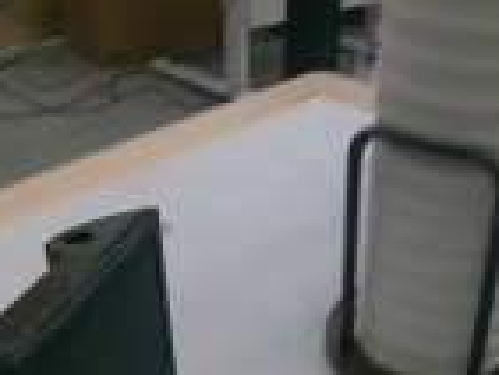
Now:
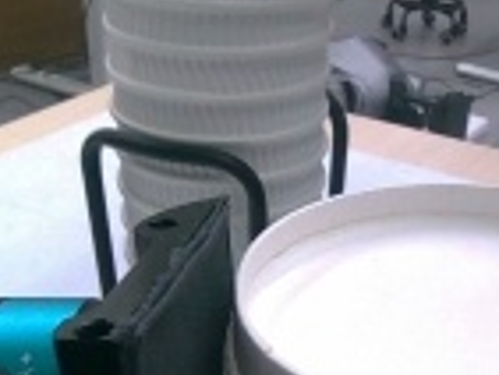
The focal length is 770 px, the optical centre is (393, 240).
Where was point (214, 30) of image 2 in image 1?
[486, 46]
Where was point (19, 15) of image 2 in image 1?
[162, 12]
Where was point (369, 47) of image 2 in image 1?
hidden
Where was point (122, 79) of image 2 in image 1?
[390, 82]
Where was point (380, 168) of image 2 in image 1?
out of view
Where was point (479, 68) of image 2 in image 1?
out of view
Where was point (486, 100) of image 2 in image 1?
out of view
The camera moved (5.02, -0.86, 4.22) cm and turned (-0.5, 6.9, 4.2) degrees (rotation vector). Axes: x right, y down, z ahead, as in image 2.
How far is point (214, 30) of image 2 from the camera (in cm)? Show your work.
Match in image 1: (486, 46)
Lens distortion: small
Corrected for the turn = (486, 46) rotated by (0.5, -6.9, -4.2) degrees = (378, 37)
Disparity in x = 378 − 214 = 164 px
Pixels from centre = 378 − 393 = -15 px
Depth = (focal length × move right − pixels from centre × move ahead) / disparity = (770 × 5.02 − (-15) × 4.22) / 164 = (3865.4 − (-63.3)) / 164 = 3928.7 / 164 = 24.0 cm
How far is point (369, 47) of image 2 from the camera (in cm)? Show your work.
Match in image 1: hidden, so can't triangulate
Estimated depth ≈ 215.4 cm
